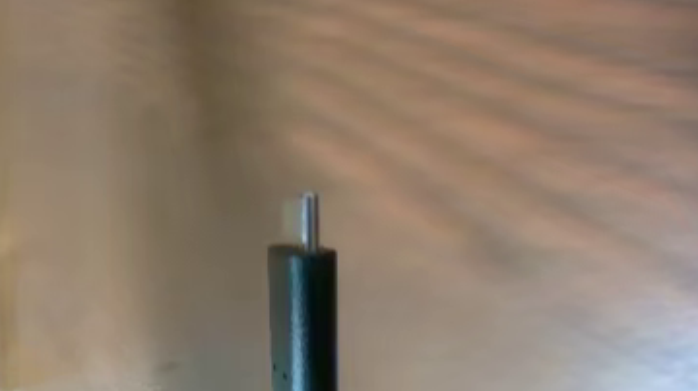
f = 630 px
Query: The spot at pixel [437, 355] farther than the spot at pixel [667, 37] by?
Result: Around 5.1 centimetres
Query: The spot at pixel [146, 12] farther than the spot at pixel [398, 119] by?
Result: Around 13.5 centimetres
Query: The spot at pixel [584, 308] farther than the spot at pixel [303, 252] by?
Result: Around 6.2 centimetres
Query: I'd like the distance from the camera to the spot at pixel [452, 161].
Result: Around 17.6 centimetres
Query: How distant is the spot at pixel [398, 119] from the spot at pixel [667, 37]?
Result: Around 7.6 centimetres
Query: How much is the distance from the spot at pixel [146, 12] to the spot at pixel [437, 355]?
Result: Around 23.9 centimetres
